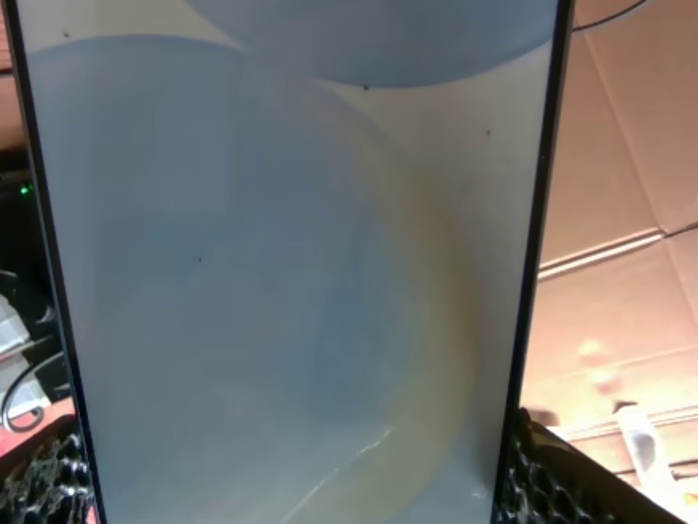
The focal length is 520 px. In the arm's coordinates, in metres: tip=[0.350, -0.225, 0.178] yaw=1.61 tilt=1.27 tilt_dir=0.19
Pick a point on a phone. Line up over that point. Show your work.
Phone: pixel (291, 258)
Going straight down, the gripper lands at: (301, 441)
Error right in the picture ≈ 0.014 m
Error up in the picture ≈ 0.012 m
Picture right, in the arm's axes = (cos(yaw), sin(yaw)) = (cos(1.61), sin(1.61)) = (-0.039, 0.999)
Picture up, in the arm's axes = (-sin(yaw), cos(yaw)) = (-0.999, -0.039)
Move = error right * picture right + error up * picture up = 0.014 * (-0.039, 0.999) + 0.012 * (-0.999, -0.039) = (-0.013, 0.014) m
Goal = tip + move = (0.350, -0.225) + (-0.013, 0.014) = (0.337, -0.211) m
Distance to move = sqrt((-0.013)^2 + 0.014^2) = 0.019 m
Lined up to begin with (within 0.02 m)? 0.019 < 0.02, so yes
